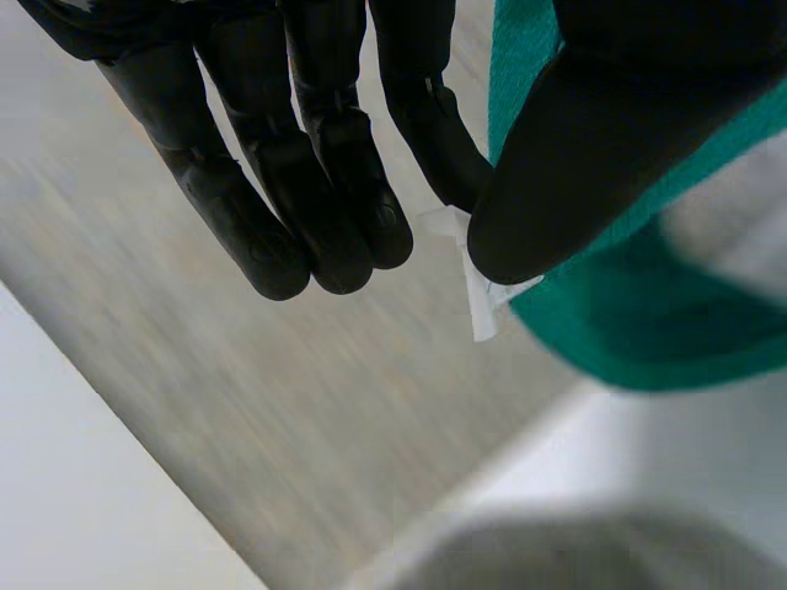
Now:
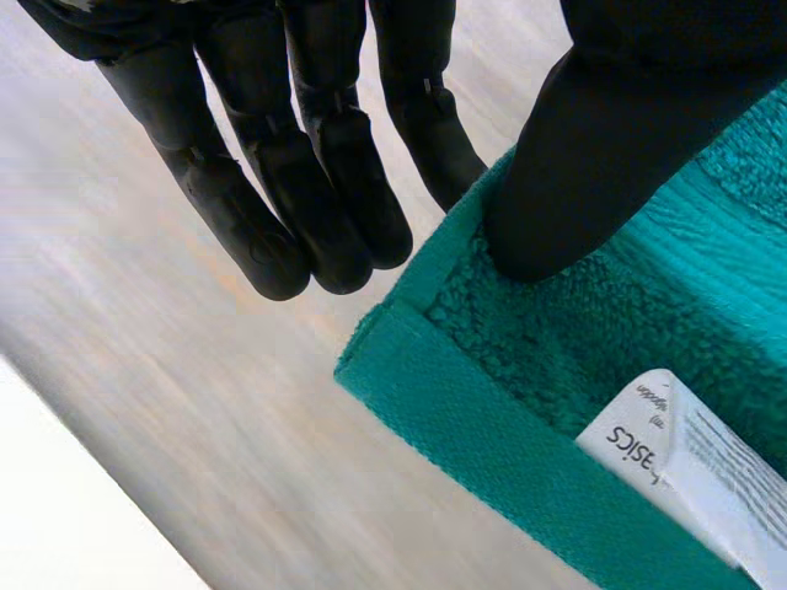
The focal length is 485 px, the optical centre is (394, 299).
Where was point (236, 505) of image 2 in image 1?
[98, 298]
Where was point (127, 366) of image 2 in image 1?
out of view
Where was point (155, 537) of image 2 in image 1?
[16, 316]
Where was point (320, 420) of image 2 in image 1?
[181, 230]
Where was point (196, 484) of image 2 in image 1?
[59, 276]
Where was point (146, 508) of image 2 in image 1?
[10, 292]
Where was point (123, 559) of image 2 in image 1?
out of view
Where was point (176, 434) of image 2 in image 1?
[41, 228]
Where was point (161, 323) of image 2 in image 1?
[28, 120]
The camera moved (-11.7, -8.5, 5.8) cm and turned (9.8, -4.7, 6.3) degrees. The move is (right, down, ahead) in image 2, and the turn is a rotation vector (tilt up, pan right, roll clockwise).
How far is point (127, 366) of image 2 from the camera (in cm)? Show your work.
Same point in image 1: out of view, so can't triangulate
Depth by eye ≈ 50.6 cm
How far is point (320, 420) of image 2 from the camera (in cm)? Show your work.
Same point in image 1: (181, 230)
Lens distortion: small
Without the rotation = (181, 230) rotated by (-9.8, 4.7, -6.3) degrees = (226, 335)
Disparity in x = 226 - 320 = -94 px
Pixels from centre = 226 - 394 = -168 px
Depth = (focal length × move right - pixels from centre × move ahead) / disparity = (485 × (-11.7) - (-168) × 5.8) / (-94) = (-5674.5 - (-974.4)) / (-94) = -4700.1 / (-94) = 50.0 cm
